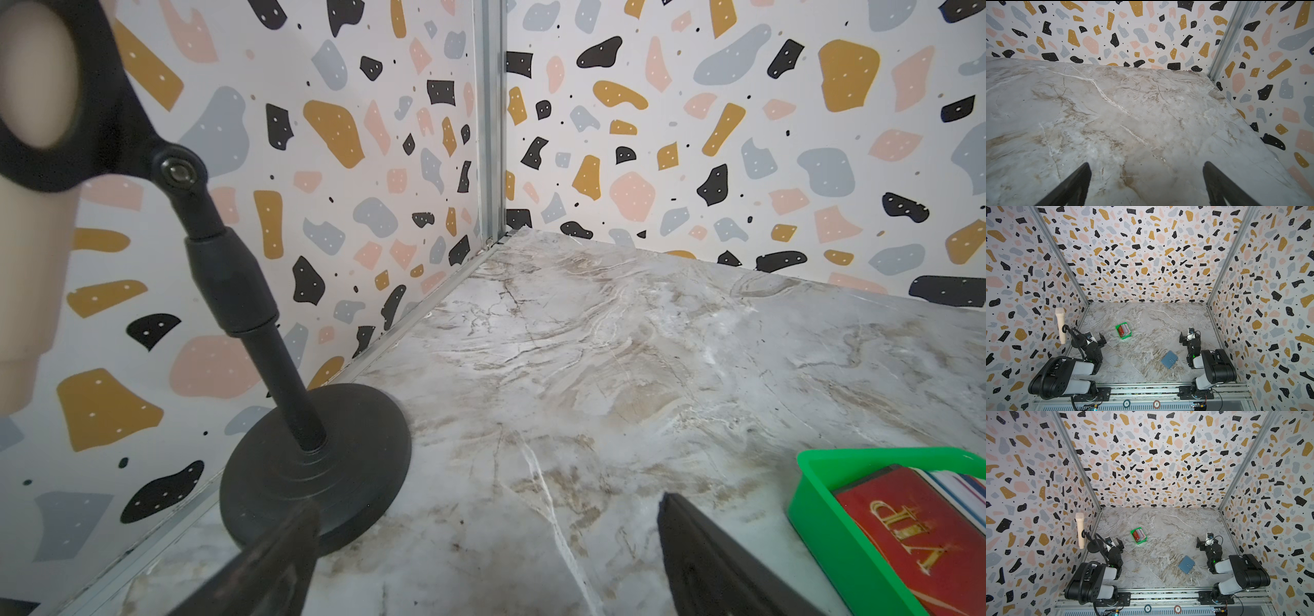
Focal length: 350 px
**How far are the pincers' tips from the green tray seen at <879, 458>?
[A] 0.747 m
[B] 0.418 m
[C] 0.234 m**
C

